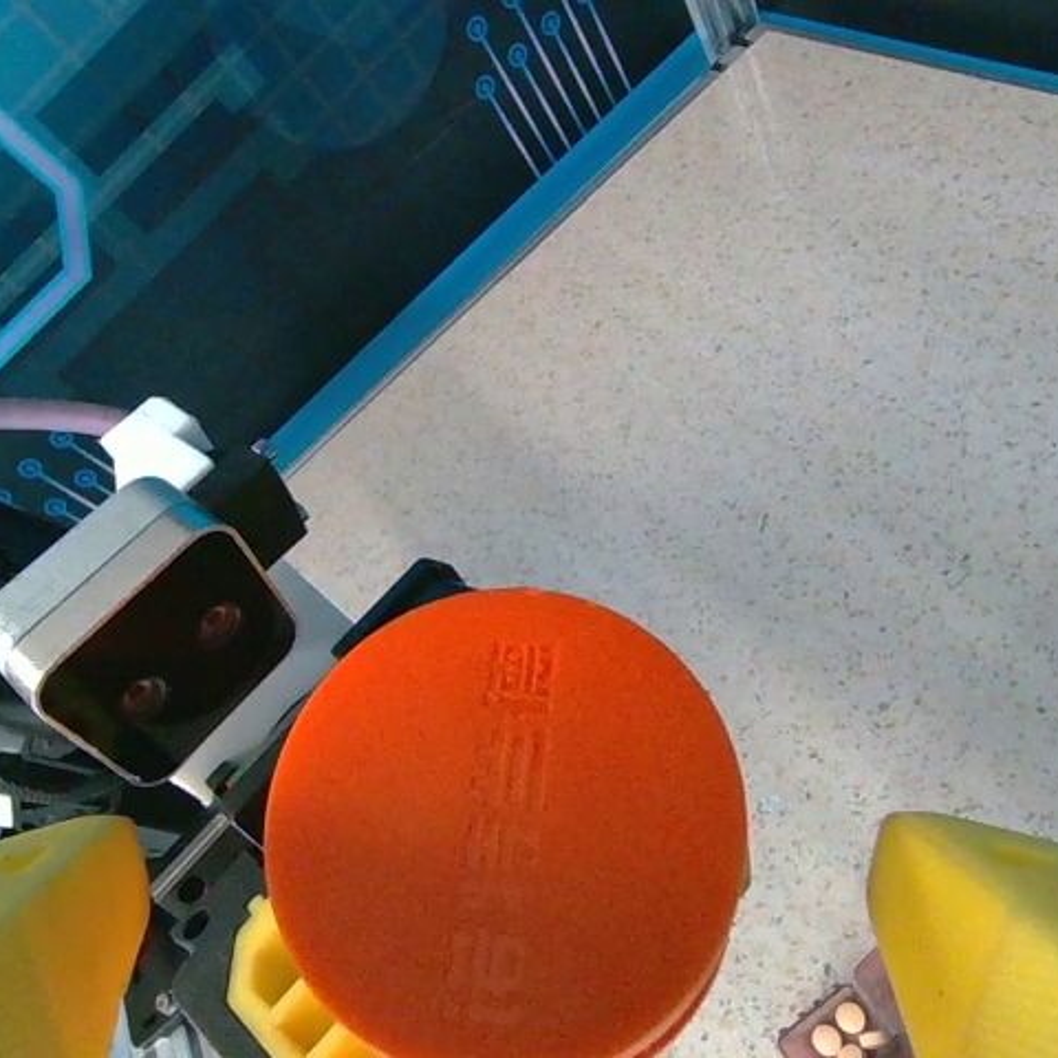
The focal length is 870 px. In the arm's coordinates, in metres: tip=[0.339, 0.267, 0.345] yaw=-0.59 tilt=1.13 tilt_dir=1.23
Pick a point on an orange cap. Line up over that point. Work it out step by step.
Orange cap: at (505, 843)
Where the gripper would land: (505, 858)
Gap right in the image ≈ 0.007 m
Gap up in the image ≈ -0.003 m
Image right, in the arm's axes = (cos(yaw), sin(yaw)) = (cos(-0.59), sin(-0.59)) = (0.831, -0.556)
Image up, in the arm's axes = (-sin(yaw), cos(yaw)) = (0.556, 0.831)
Move = gap right · image right + gap up · image up = 0.007 · (0.831, -0.556) + (-0.003) · (0.556, 0.831) = (0.004, -0.006) m
Target = tip + move = (0.339, 0.267) + (0.004, -0.006) = (0.343, 0.261) m
Distance to move = √(0.004² + (-0.006)²) = 0.007 m
Lined up before moving (within 0.02 m)? 0.007 < 0.02, so yes
